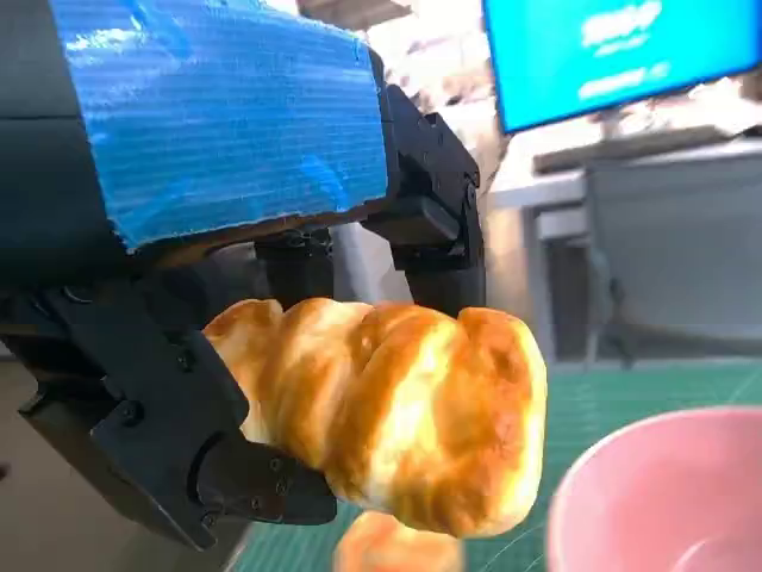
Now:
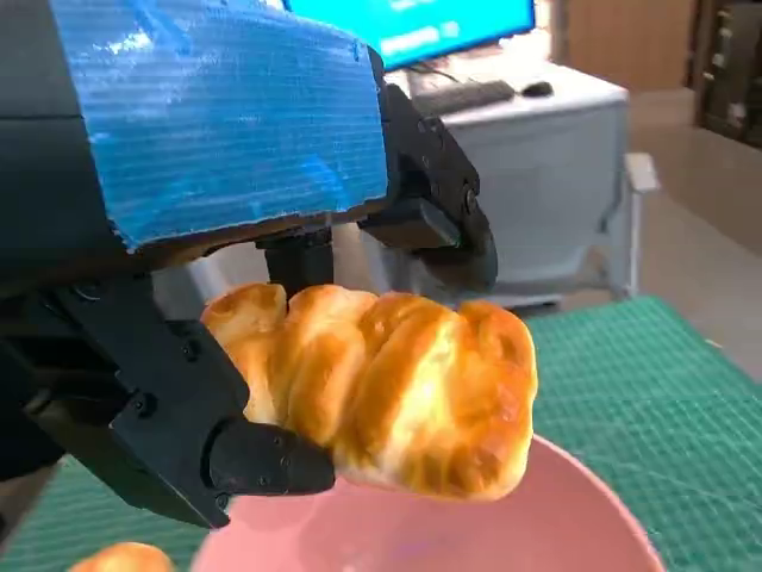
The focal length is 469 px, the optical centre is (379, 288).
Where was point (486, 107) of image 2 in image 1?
[697, 150]
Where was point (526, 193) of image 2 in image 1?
[751, 240]
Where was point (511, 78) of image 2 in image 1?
[721, 122]
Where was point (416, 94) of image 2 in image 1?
[609, 137]
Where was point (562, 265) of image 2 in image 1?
out of view
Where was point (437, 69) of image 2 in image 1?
[631, 114]
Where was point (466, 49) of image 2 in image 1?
[674, 91]
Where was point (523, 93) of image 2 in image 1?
[742, 136]
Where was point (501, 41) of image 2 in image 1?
[717, 82]
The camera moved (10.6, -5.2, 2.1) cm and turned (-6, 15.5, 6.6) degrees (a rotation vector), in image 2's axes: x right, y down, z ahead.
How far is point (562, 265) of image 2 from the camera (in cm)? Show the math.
In image 1: out of view, so can't triangulate
Estimated depth: about 99.0 cm
